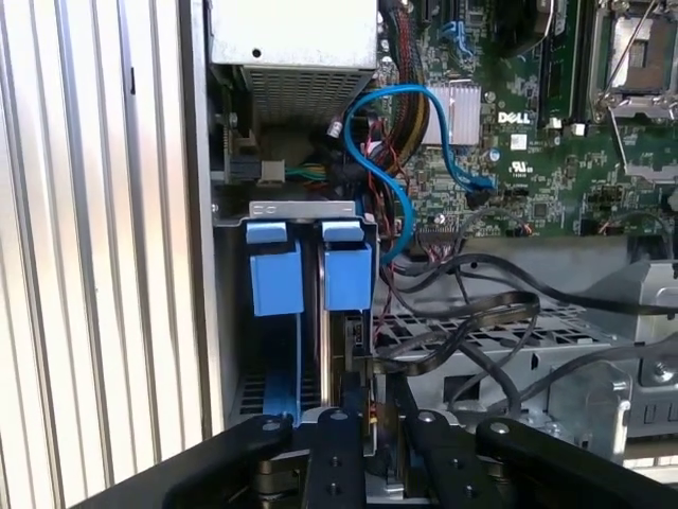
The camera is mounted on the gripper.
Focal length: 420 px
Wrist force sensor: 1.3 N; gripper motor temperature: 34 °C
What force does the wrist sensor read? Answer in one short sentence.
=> The wrist force sensor reads 1.3 N.
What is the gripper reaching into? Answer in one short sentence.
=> It is reaching into an open computer case.
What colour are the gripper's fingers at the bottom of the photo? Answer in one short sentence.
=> The gripper's fingers are black.
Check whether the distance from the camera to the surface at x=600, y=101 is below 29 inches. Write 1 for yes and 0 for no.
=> 1
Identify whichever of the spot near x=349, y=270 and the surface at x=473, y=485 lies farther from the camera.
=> the spot near x=349, y=270
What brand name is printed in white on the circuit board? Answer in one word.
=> Dell
